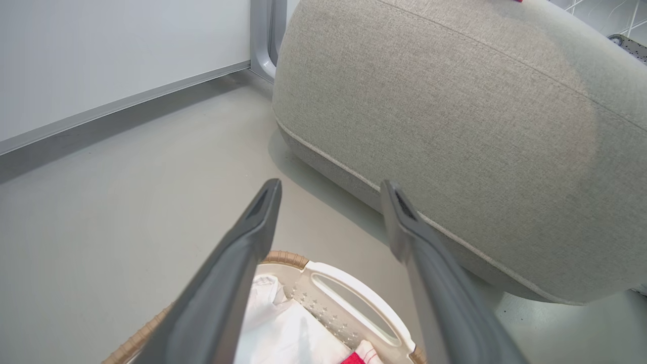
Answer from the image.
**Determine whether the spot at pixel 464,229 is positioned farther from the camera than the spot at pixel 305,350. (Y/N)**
Y

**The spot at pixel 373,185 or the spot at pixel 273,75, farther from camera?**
the spot at pixel 273,75

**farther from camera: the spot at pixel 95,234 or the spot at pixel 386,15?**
the spot at pixel 95,234

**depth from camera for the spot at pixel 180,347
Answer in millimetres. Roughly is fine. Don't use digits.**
forty-nine millimetres

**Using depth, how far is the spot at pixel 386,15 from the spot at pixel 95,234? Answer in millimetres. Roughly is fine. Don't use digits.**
four hundred seventy-seven millimetres

